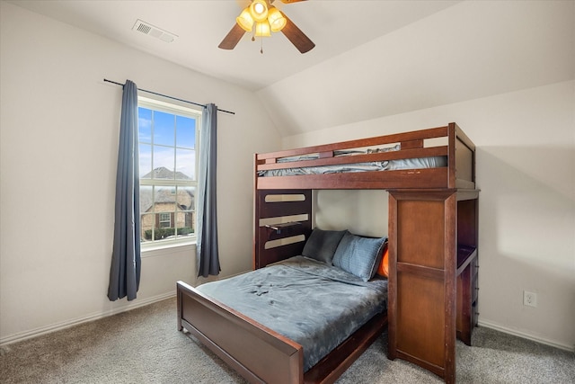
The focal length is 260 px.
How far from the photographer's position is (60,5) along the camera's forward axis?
6.86 feet

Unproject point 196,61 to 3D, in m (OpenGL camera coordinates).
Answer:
(-1.02, 1.46, -2.93)

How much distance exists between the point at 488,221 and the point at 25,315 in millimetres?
4055

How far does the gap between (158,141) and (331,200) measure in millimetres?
2267

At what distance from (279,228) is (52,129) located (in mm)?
2314

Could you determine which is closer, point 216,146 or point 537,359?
point 537,359

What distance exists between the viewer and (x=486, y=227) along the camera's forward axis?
94.5 inches

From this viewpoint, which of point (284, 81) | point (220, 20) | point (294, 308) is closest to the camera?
point (294, 308)

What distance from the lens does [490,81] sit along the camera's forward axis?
2.30 meters

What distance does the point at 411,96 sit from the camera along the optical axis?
2.76 metres

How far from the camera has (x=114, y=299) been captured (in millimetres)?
2479

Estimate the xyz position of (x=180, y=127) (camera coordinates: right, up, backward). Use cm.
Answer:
(-132, 79, -321)

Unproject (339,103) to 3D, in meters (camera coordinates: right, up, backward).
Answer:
(0.64, 1.09, -3.24)

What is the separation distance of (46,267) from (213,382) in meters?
1.78

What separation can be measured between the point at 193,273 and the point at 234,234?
0.71 metres

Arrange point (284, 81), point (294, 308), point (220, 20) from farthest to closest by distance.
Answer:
point (284, 81)
point (220, 20)
point (294, 308)

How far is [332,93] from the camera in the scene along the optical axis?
3166 millimetres

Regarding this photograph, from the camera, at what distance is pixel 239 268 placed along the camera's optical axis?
361 centimetres

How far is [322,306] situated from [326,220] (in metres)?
1.82

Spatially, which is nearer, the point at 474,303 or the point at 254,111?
the point at 474,303

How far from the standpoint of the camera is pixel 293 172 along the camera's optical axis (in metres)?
2.57

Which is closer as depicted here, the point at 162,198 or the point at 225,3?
the point at 225,3

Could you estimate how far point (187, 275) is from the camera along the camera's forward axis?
123 inches
